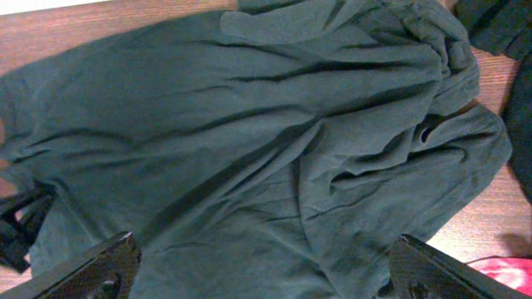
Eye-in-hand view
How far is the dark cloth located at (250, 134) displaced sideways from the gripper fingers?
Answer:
About 18 mm to the left, I think.
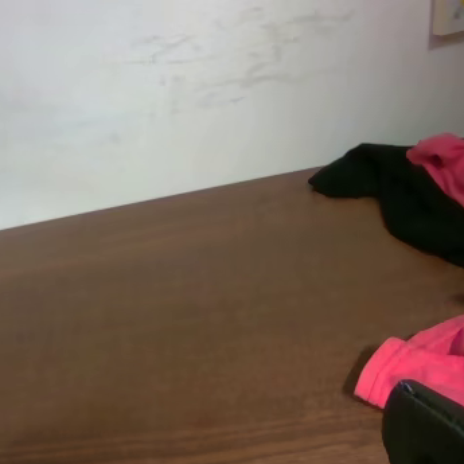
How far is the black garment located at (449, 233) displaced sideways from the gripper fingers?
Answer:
About 237 mm to the right, I think.
